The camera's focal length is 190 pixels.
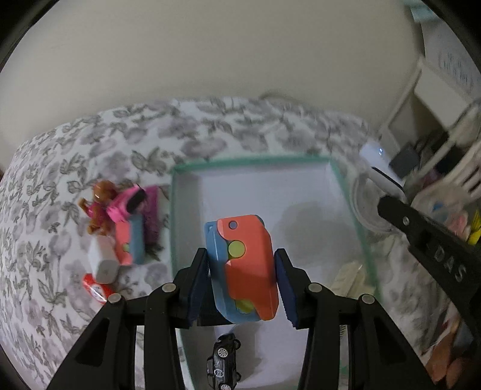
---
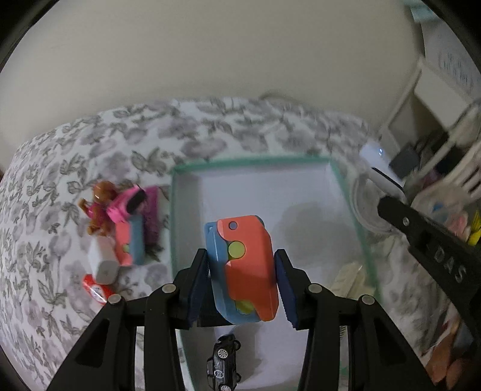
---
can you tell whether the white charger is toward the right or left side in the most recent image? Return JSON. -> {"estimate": "left"}
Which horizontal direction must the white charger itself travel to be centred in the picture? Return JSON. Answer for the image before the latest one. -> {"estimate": "right"}
